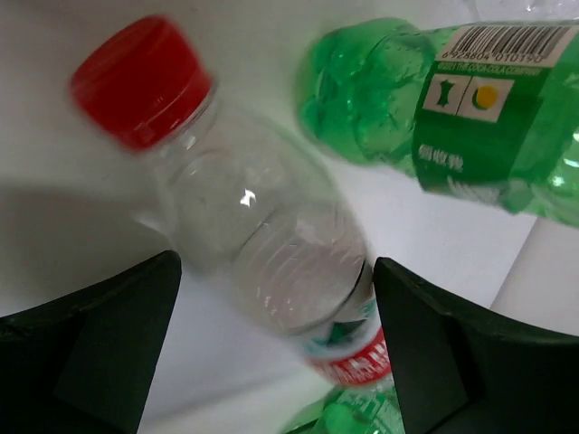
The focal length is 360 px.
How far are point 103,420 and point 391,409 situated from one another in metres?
0.253

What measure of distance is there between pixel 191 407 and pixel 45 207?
0.135 m

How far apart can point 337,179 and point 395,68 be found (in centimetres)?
8.1

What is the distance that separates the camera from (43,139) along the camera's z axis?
0.344 ft

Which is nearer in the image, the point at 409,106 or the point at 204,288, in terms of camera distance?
the point at 409,106

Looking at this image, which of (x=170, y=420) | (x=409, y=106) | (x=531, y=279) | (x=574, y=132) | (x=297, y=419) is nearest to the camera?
(x=574, y=132)

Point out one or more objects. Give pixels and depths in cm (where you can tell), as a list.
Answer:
- green bottle (434, 109): 10.8 cm
- red-capped bottle (262, 244)

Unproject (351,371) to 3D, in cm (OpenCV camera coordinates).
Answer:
(2.7, 6.5, 15.2)

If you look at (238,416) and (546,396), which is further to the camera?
(238,416)

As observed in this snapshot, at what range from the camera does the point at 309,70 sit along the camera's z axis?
152 mm

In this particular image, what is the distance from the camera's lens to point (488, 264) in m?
0.432

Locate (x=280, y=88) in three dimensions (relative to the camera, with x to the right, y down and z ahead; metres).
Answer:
(-0.004, -0.056, 0.149)

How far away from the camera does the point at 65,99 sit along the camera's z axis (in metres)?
0.104

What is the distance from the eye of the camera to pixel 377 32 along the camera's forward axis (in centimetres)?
13.2

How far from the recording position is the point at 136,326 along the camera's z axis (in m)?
0.107

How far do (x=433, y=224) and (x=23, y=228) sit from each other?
0.891 ft

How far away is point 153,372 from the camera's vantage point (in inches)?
4.78

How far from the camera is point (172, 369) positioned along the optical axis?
17.3 cm
